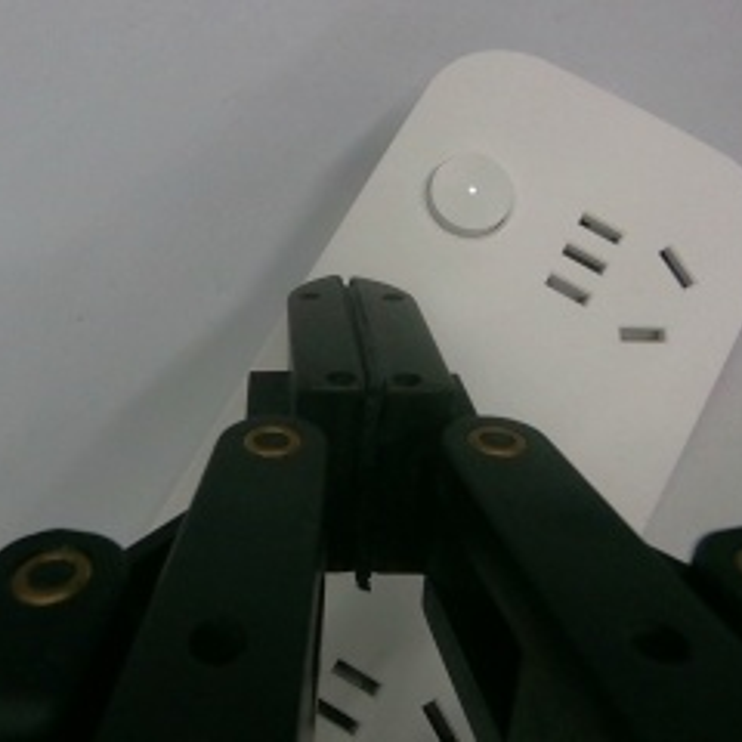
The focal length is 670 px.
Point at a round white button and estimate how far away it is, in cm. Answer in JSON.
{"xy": [471, 190], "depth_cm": 11.7}
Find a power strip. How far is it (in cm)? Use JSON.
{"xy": [567, 227], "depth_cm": 11.8}
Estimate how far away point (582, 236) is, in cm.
11.7
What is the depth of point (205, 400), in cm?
14.1
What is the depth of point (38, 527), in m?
0.136
